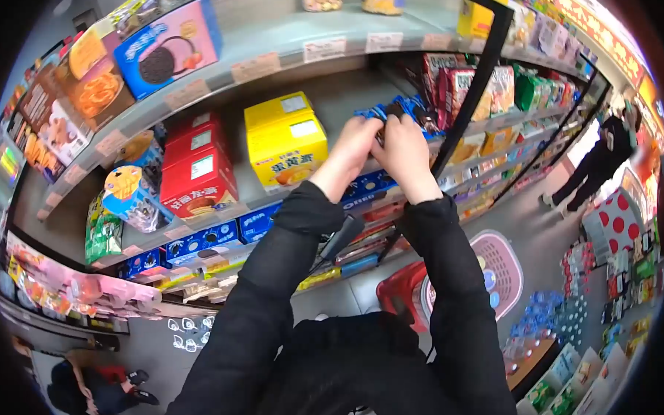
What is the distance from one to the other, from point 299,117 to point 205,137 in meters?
0.159

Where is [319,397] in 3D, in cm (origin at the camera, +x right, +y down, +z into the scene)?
(-1.2, 19.3, 16.9)

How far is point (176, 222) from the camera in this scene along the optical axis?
34.8 cm

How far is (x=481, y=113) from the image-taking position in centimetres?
36.4

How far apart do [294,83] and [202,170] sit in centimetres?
35.7

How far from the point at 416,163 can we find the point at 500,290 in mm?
816

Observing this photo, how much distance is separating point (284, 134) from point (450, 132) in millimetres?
288

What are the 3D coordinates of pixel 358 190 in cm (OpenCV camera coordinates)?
(6.0, -3.7, 49.8)

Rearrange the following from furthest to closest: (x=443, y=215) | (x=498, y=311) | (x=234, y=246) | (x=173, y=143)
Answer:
(x=498, y=311) > (x=234, y=246) > (x=173, y=143) > (x=443, y=215)

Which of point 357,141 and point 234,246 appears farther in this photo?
point 234,246

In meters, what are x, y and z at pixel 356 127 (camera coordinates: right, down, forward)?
(0.032, -0.105, 0.286)

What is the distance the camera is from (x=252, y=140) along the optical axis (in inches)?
11.84

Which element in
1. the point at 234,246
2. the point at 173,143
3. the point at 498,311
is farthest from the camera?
the point at 498,311

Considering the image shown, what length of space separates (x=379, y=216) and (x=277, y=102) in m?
0.430

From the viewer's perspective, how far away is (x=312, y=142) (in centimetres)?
29.3

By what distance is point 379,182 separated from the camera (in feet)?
1.652

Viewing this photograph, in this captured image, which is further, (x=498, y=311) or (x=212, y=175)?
(x=498, y=311)

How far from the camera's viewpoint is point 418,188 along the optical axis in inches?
11.02

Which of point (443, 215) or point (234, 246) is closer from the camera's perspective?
point (443, 215)

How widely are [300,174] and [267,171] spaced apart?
0.170 ft

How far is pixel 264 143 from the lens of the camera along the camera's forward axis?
0.971ft

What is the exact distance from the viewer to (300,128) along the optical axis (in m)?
0.303

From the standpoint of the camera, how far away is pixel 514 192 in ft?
4.743
